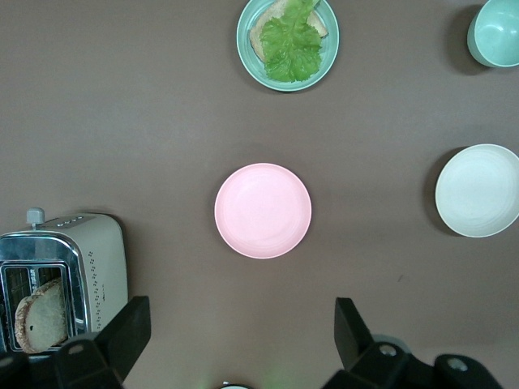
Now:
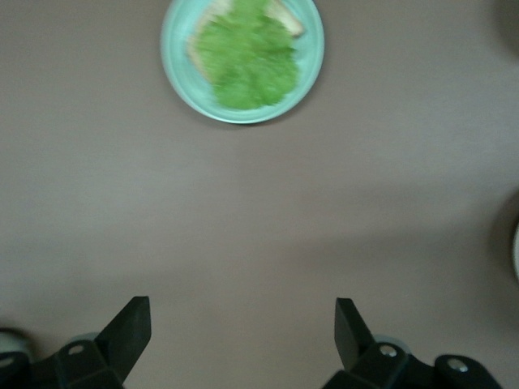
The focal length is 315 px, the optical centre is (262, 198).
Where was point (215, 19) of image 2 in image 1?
[272, 19]
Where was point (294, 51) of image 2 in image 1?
[319, 47]
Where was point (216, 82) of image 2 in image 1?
[268, 61]
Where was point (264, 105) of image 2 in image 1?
[296, 80]
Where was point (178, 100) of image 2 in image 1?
[239, 70]
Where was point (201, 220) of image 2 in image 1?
[246, 151]
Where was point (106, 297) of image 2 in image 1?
[177, 198]
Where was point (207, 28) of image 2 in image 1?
[266, 25]
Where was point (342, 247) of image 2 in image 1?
[334, 177]
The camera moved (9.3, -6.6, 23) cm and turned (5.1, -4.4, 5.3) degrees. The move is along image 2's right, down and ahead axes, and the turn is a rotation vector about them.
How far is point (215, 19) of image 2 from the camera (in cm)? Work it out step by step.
In image 1: (272, 19)
Lens distortion: small
With the camera's turn undone = (272, 19) rotated by (-5.1, 4.4, -5.3) degrees = (281, 53)
Parallax in x = 281 - 215 = 66 px
Pixels from centre = 281 - 262 = 19 px
Depth = (focal length × move right - pixels from centre × move ahead) / parallax = (315 × 9.3 - 19 × 23) / 66 = (2929.5 - 437) / 66 = 2492.5 / 66 = 37.8 cm
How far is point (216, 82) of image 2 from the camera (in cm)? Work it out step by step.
In image 1: (268, 61)
Lens distortion: small
With the camera's turn undone = (268, 61) rotated by (-5.1, 4.4, -5.3) degrees = (281, 92)
Parallax in x = 281 - 216 = 65 px
Pixels from centre = 281 - 262 = 19 px
Depth = (focal length × move right - pixels from centre × move ahead) / parallax = (315 × 9.3 - 19 × 23) / 65 = (2929.5 - 437) / 65 = 2492.5 / 65 = 38.3 cm
